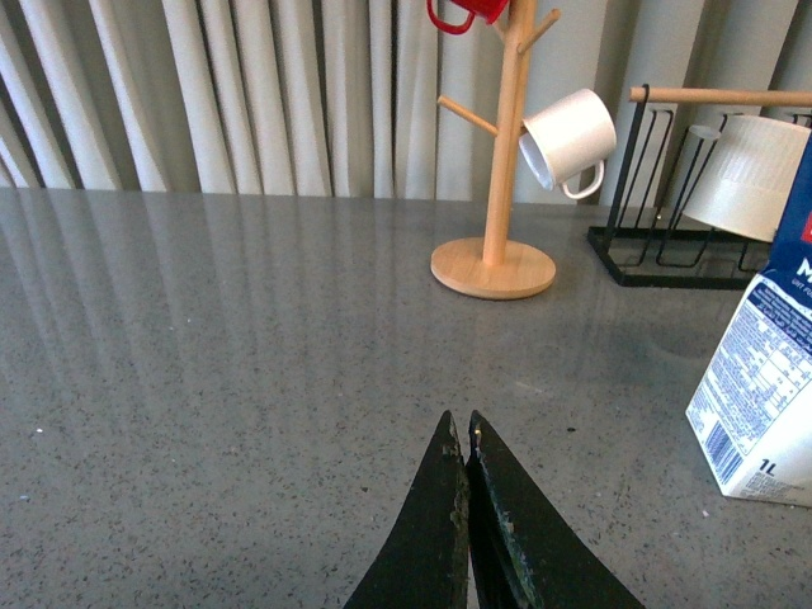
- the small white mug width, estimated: 85 mm.
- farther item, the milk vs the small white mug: The small white mug.
